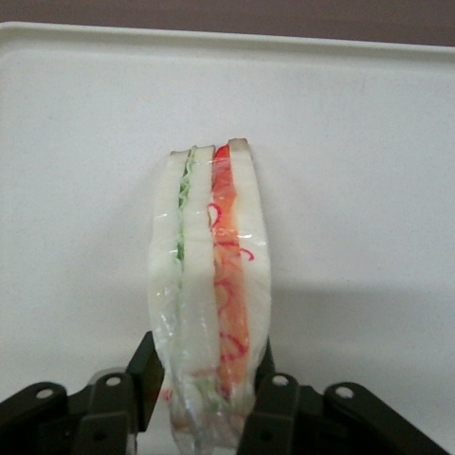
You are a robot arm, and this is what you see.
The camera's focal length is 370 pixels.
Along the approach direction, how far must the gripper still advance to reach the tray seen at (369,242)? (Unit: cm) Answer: About 6.4 centimeters
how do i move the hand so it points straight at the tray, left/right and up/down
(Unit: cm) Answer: 9.3 centimeters to the right, then 3.6 centimeters up
